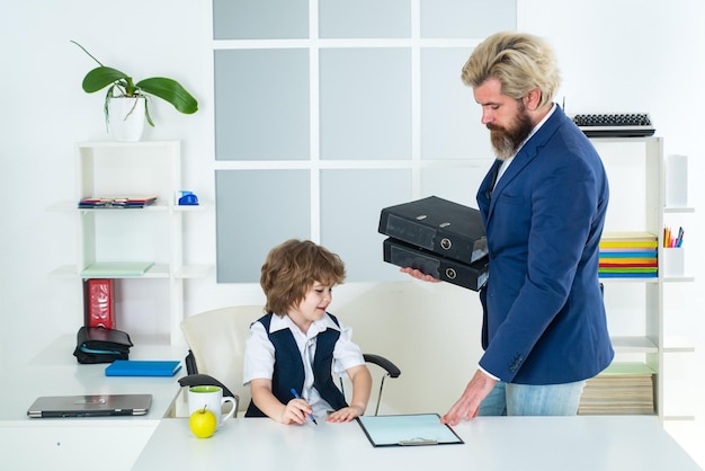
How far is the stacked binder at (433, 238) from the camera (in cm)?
272.1
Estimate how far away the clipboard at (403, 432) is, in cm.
238.7
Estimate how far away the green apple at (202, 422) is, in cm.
232.2
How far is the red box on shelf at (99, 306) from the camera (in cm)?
390.2
